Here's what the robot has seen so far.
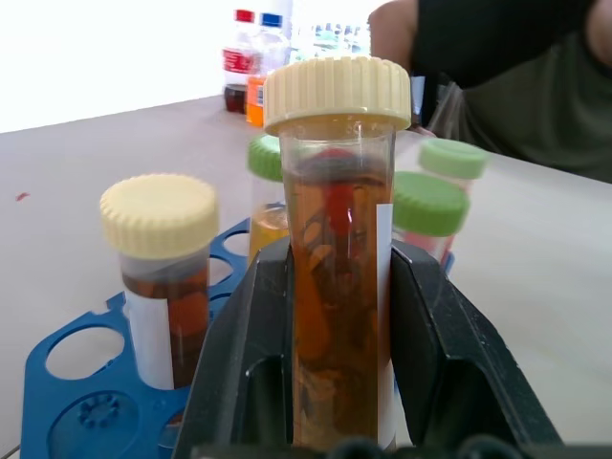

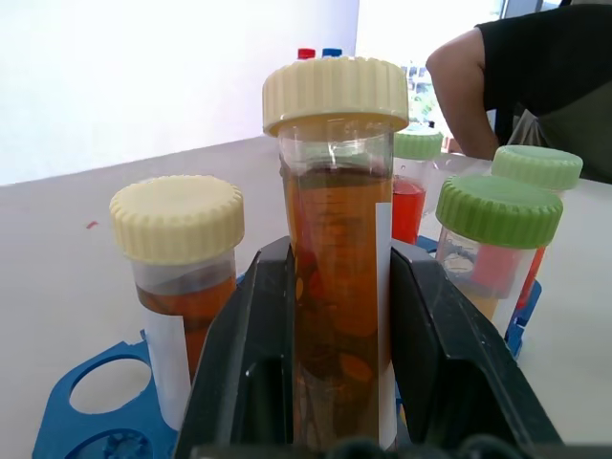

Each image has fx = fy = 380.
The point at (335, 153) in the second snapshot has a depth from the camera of 7.7 centimeters.
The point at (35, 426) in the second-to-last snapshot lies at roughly 12.7 centimeters from the camera.
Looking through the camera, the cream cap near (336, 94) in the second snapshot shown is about 7.2 centimeters away.
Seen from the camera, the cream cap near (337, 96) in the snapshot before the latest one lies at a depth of 7.4 centimeters.
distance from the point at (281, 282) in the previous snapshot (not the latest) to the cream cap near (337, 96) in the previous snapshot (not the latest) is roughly 3.8 centimeters
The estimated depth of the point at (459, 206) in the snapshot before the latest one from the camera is 14.6 centimeters.
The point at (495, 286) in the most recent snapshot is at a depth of 12.5 centimeters.
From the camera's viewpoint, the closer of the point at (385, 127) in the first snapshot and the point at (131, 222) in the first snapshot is the point at (385, 127) in the first snapshot.
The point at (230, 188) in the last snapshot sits 11.6 centimeters from the camera.
